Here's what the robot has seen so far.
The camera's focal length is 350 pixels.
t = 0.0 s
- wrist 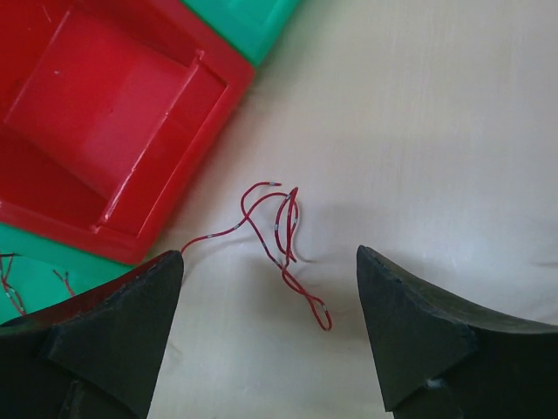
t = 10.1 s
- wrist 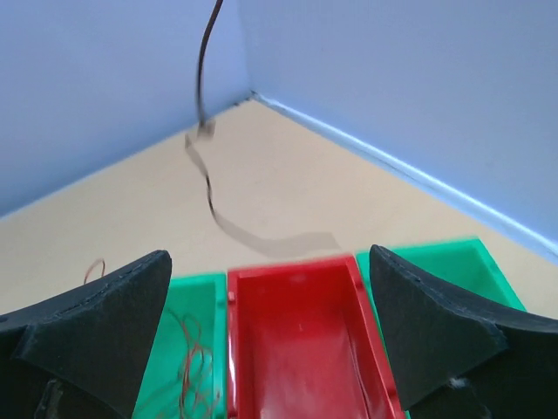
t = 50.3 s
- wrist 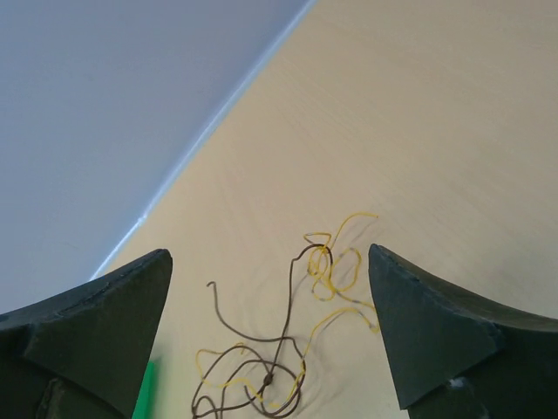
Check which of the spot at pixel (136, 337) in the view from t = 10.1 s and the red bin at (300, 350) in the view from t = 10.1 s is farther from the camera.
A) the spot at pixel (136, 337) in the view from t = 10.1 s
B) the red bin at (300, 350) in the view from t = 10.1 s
B) the red bin at (300, 350) in the view from t = 10.1 s
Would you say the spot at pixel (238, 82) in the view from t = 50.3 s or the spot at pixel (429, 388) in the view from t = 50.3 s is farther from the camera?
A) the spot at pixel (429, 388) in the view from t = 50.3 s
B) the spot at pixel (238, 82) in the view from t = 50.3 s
B) the spot at pixel (238, 82) in the view from t = 50.3 s
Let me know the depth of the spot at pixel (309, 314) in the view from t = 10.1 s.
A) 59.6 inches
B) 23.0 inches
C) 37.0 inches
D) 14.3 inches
D) 14.3 inches
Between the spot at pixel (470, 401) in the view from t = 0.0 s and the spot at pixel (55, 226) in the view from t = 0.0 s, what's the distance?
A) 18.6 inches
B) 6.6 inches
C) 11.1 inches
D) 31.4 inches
B) 6.6 inches
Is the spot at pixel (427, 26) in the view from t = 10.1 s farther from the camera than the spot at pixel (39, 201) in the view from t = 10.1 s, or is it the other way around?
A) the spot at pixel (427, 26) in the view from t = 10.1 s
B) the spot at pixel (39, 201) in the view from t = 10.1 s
B) the spot at pixel (39, 201) in the view from t = 10.1 s
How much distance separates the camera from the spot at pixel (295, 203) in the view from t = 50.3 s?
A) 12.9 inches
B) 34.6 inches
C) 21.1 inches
A) 12.9 inches
